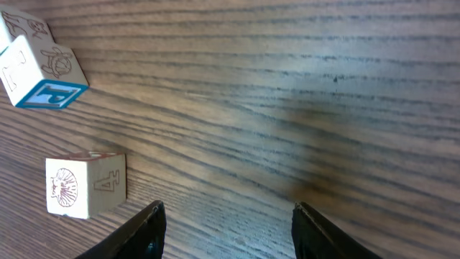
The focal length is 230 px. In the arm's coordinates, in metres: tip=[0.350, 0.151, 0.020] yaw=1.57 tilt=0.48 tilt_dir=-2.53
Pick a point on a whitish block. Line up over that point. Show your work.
Whitish block: at (19, 24)
Spot straight below the gripper: (243, 192)
Gap right in the image ≈ -0.139 m
Gap up in the image ≈ 0.097 m
Image right, in the arm's axes = (cos(yaw), sin(yaw)) = (cos(1.57), sin(1.57)) = (0.001, 1.000)
Image up, in the arm's axes = (-sin(yaw), cos(yaw)) = (-1.000, 0.001)
Move = gap right × image right + gap up × image up = -0.139 × (0.001, 1.000) + 0.097 × (-1.000, 0.001) = (-0.097, -0.139) m
Goal = tip + move = (0.350, 0.151) + (-0.097, -0.139) = (0.253, 0.012) m
Length of the move = √((-0.097)² + (-0.139)²) = 0.169 m
Lined up already (within 0.02 m)? 0.169 ≥ 0.02, so no
